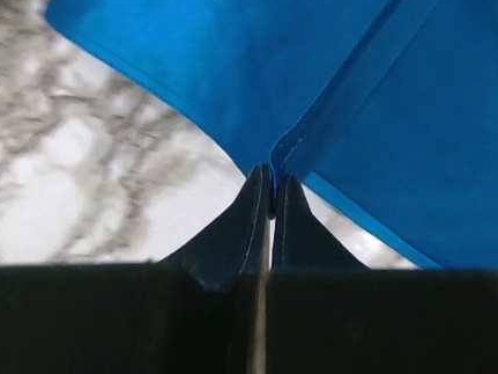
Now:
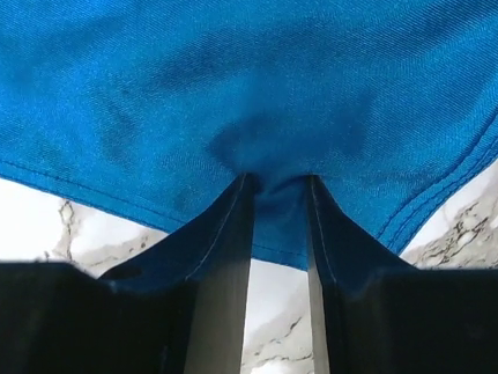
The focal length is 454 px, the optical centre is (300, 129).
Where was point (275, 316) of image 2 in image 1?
hidden
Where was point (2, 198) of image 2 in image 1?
hidden
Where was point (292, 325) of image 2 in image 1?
hidden
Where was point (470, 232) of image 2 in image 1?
out of view
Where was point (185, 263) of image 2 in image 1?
on the gripper
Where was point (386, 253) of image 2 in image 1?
on the gripper
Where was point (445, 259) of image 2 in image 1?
out of view
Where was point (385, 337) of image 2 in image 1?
on the gripper
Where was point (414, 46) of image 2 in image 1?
out of view
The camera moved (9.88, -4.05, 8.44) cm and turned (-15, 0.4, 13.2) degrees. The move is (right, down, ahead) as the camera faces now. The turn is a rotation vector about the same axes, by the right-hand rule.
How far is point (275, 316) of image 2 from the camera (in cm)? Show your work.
Same point in image 1: hidden, so can't triangulate
Depth by eye ≈ 18.5 cm
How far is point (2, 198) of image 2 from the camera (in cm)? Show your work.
Same point in image 1: hidden, so can't triangulate
Depth by eye ≈ 15.9 cm
